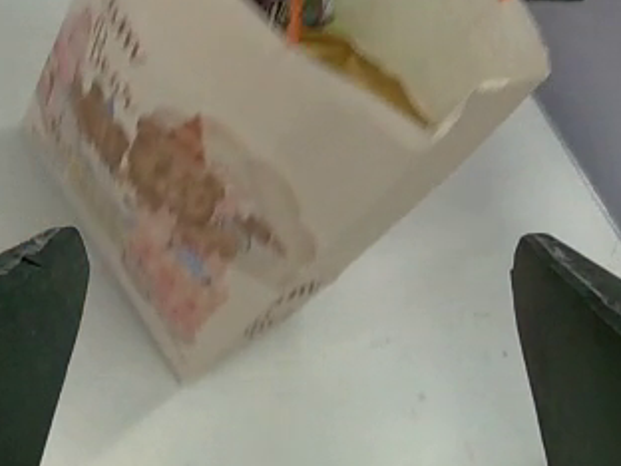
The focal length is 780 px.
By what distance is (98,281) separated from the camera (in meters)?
0.510

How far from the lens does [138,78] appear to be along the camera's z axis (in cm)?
37.0

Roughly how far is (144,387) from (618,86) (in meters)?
0.593

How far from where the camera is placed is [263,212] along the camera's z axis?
1.224 ft

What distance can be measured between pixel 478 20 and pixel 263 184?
161 mm

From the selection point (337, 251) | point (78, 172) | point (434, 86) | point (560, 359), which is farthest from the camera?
point (78, 172)

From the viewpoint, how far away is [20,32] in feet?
1.841

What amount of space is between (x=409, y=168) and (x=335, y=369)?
281 millimetres

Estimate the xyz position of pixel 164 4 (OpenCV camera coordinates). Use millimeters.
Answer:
(-64, -99, 333)

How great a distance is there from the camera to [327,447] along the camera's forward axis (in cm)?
54.0

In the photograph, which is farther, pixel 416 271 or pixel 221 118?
pixel 416 271

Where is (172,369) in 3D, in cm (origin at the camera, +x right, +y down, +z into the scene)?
(-8.8, 8.6, 51.0)

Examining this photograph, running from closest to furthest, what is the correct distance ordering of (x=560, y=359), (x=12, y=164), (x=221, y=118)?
1. (x=560, y=359)
2. (x=221, y=118)
3. (x=12, y=164)

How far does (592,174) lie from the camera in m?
0.864

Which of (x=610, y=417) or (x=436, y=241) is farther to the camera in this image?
(x=436, y=241)

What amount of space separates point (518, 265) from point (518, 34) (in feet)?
0.938

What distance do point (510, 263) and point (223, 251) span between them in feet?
1.209

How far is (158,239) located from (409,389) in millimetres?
247

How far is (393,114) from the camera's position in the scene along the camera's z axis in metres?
0.305

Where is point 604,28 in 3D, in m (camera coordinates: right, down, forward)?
(0.314, -0.218, 0.811)

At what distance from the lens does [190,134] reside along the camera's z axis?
36.7cm

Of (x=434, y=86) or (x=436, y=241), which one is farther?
(x=436, y=241)

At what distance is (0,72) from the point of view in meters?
0.540
